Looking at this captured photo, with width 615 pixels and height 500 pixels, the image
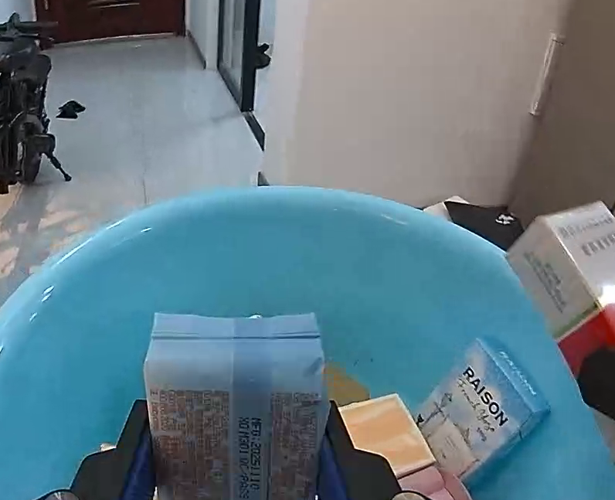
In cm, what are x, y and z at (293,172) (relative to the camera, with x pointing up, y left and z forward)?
(24.7, 4.0, 150.9)

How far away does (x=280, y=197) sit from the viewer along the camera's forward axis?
0.282 m

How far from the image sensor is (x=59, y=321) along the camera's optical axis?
197mm

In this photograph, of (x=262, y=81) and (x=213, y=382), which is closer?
(x=213, y=382)

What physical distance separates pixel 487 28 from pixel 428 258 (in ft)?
4.563

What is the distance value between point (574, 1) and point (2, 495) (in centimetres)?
186.0

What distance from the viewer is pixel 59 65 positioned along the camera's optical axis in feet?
9.407

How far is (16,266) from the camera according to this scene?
53.05 inches

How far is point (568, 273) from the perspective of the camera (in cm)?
13.3

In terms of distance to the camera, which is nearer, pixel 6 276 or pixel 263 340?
pixel 263 340

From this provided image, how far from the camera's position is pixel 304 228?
0.284 meters

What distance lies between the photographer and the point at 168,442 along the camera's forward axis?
9.8 centimetres

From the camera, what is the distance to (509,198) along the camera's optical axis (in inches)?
72.55

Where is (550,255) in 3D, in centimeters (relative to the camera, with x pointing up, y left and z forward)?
(0.0, -7.8, 13.7)

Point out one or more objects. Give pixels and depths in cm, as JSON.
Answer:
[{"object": "blue basin", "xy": [96, 325], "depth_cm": 21.8}, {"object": "light-blue tissue packet", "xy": [235, 449], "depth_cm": 10.0}]

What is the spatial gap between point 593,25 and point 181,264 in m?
1.656

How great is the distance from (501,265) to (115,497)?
0.242 meters
